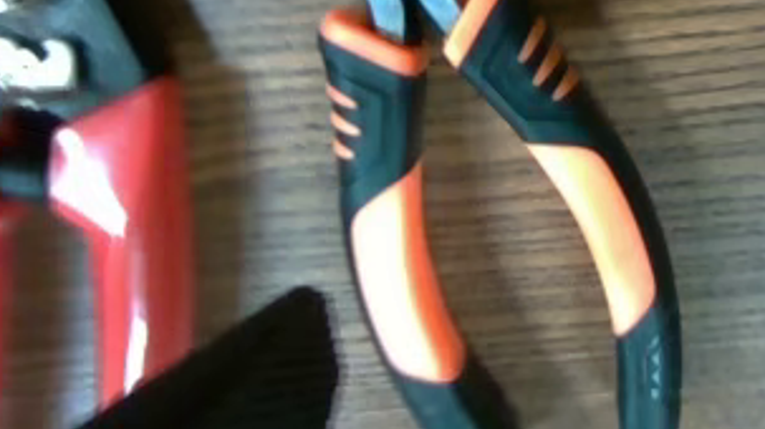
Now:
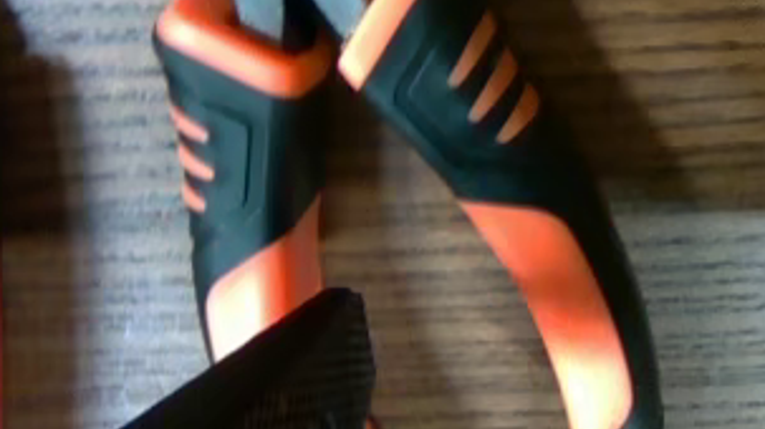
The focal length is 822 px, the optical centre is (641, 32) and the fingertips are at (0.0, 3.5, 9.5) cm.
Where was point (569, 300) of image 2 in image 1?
[609, 222]
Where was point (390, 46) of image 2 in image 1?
[478, 37]
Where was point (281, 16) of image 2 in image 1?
[403, 21]
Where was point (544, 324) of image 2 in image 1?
[591, 242]
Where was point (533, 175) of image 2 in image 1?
[577, 127]
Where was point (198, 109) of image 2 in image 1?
[347, 86]
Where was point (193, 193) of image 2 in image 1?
[343, 146]
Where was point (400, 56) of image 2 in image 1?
[485, 44]
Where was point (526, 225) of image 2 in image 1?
[575, 161]
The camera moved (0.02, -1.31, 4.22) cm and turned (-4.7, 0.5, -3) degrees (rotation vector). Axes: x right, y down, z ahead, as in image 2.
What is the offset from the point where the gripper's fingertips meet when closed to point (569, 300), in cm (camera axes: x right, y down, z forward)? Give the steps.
In image 1: (609, 222)
Lens distortion: small
With the camera's turn undone = (609, 222) rotated by (4.7, -0.5, 3) degrees = (594, 150)
Parallax in y = 150 - 300 = -150 px
Pixels from centre = 150 - 32 = 118 px
Depth = (focal length * move down - pixels from centre * move ahead) / parallax = (822 * (-1.31) - 118 * 4.22) / (-150) = (-1076.82 - 497.96) / (-150) = -1574.78 / (-150) = 10.5 cm
Right of the camera = (x - centre x) * depth / focal length = (569 - 641) * 10.5 / 822 = -0.9 cm
Down from the camera = (y - centre y) * depth / focal length = (300 - 32) * 10.5 / 822 = 3.4 cm
Offset = (right, down, depth) - fingertips = (-0.9, 3.4, 10.5) - (0.0, 3.5, 9.5) = (-0.9, -0.1, 1.0) cm
Would closing now pinch that exact spot? maybe
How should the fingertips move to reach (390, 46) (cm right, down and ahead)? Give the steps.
In image 1: (478, 37)
Lens distortion: small
With the camera's turn undone = (478, 37) rotated by (4.7, -0.5, 3) degrees = (472, -39)
Parallax in y = -39 - 46 = -85 px
Pixels from centre = -39 - 32 = -71 px
Depth = (focal length * move down - pixels from centre * move ahead) / parallax = (822 * (-1.31) - (-71) * 4.22) / (-85) = (-1076.82 - (-299.62)) / (-85) = -777.2 / (-85) = 9.1 cm
Right of the camera = (x - centre x) * depth / focal length = (390 - 641) * 9.1 / 822 = -2.8 cm
Down from the camera = (y - centre y) * depth / focal length = (46 - 32) * 9.1 / 822 = 0.2 cm
Offset = (right, down, depth) - fingertips = (-2.8, 0.2, 9.1) - (0.0, 3.5, 9.5) = (-2.8, -3.3, -0.4) cm
Would closing now pinch that exact spot? no
